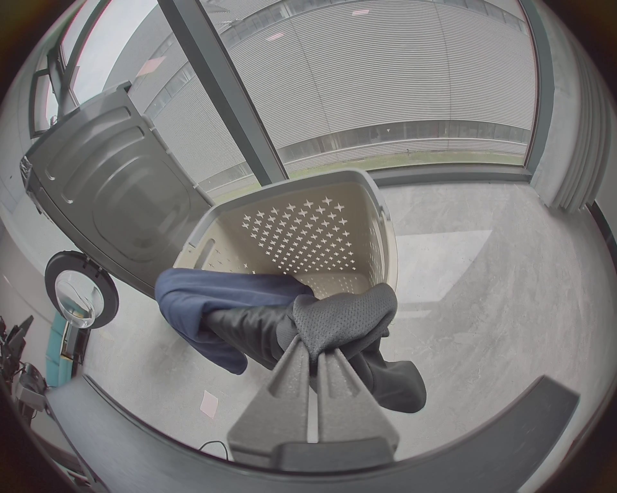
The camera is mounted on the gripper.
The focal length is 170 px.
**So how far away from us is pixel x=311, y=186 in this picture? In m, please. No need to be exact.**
0.31 m.

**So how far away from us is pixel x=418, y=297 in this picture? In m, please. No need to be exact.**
0.42 m.

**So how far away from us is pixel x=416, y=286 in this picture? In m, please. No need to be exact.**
0.44 m.

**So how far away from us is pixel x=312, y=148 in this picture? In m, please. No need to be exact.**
0.74 m.

